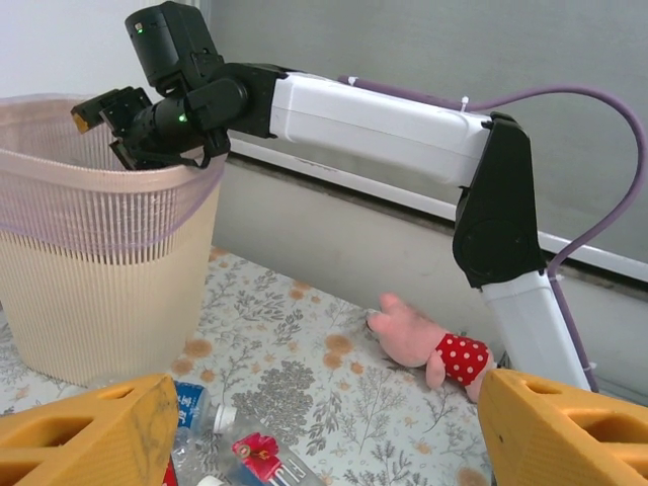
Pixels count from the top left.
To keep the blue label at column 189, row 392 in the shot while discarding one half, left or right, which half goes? right
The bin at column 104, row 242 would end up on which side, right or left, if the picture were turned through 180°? right
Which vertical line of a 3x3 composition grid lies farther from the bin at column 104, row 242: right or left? right
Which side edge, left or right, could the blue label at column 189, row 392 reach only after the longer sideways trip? right
